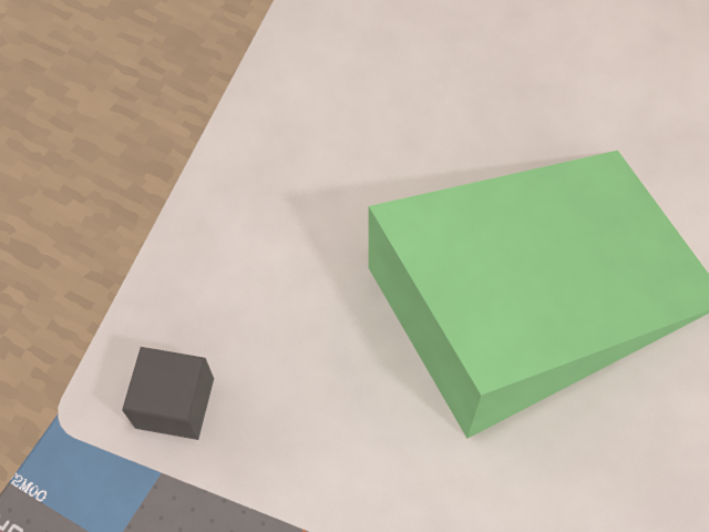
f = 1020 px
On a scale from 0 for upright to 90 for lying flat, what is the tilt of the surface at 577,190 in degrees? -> 67
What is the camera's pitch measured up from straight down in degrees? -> 25
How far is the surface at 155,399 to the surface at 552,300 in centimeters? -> 20
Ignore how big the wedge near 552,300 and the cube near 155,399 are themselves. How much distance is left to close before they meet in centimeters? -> 10
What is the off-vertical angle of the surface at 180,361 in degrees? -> 90
